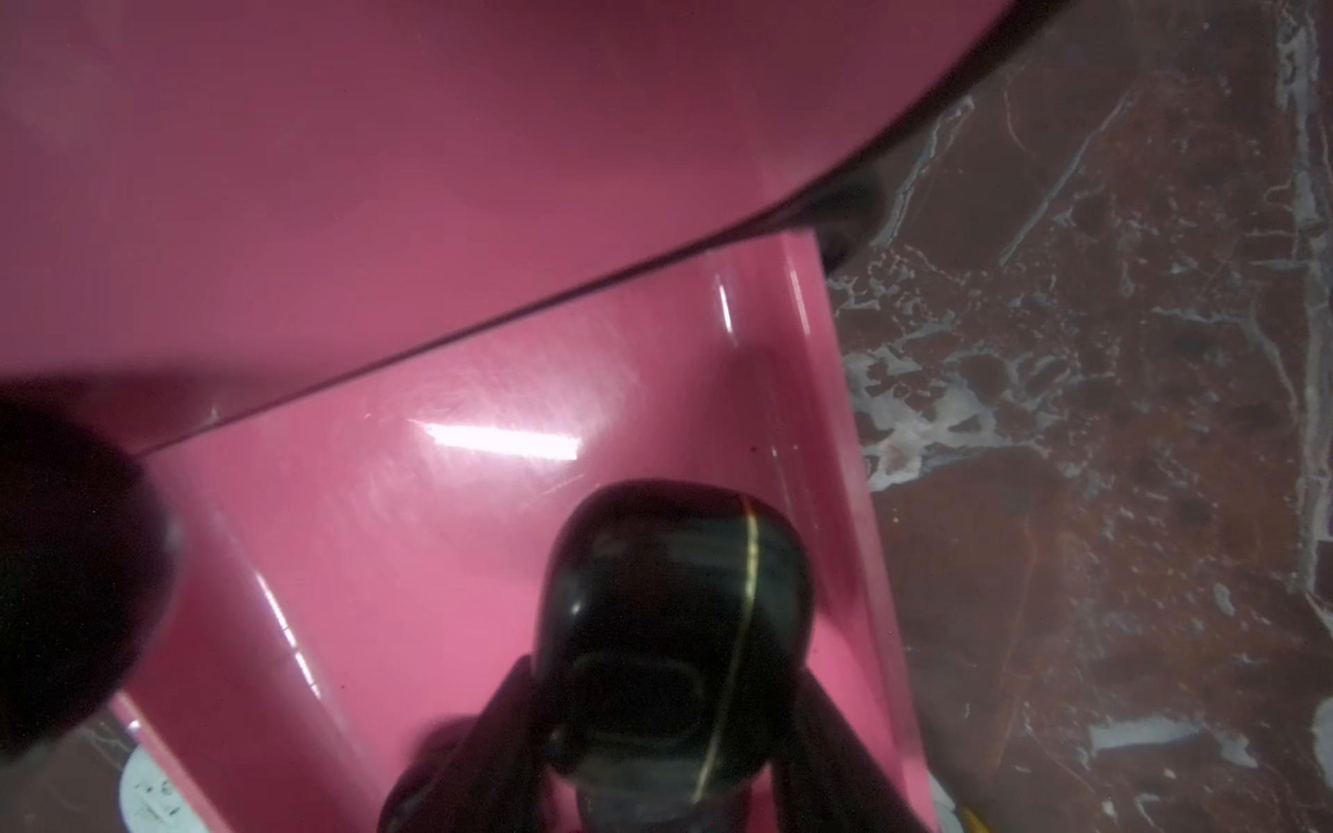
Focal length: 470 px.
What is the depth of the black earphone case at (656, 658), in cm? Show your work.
Actual size ~ 4.0 cm
Edges: (535, 644), (798, 675)
Size in the image = sqrt((798 - 535)**2 + (675 - 644)**2) = 265 px
Distance = focal length * actual size / size in the image = 470 * 4.0 / 265 = 7.1 cm
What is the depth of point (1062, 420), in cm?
16.4
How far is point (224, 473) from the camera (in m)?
0.122
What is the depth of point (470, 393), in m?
0.115
